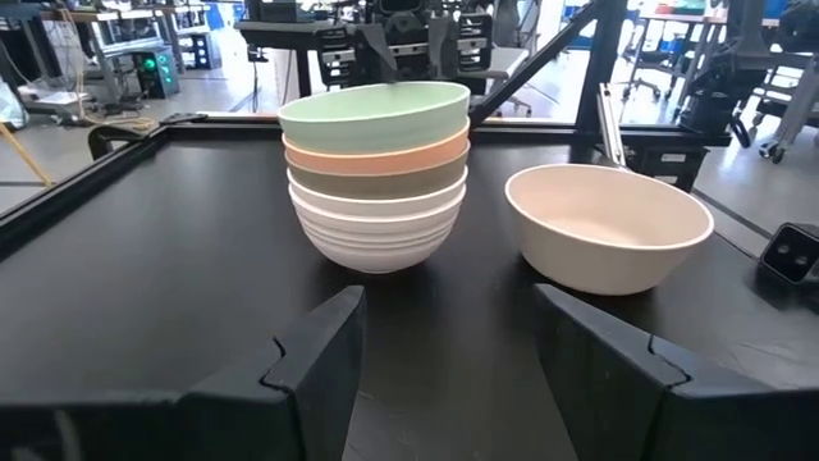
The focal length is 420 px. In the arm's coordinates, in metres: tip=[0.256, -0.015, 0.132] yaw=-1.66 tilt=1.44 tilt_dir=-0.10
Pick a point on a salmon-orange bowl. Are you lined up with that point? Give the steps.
Salmon-orange bowl: at (416, 159)
Where the gripper would land if lowered straight down: below the picture
Error right in the picture ≈ -0.006 m
Error up in the picture ≈ 0.198 m
Picture right, in the arm's axes = (cos(yaw), sin(yaw)) = (cos(-1.66), sin(-1.66)) = (-0.089, -0.996)
Picture up, in the arm's axes = (-sin(yaw), cos(yaw)) = (0.996, -0.089)
Move = error right × picture right + error up × picture up = -0.006 × (-0.089, -0.996) + 0.198 × (0.996, -0.089) = (0.198, -0.012) m
Goal = tip + move = (0.256, -0.015) + (0.198, -0.012) = (0.454, -0.027) m
Length of the move = √(0.198² + (-0.012)²) = 0.198 m
Lined up (within 0.02 m)? 0.198 ≥ 0.02, so no
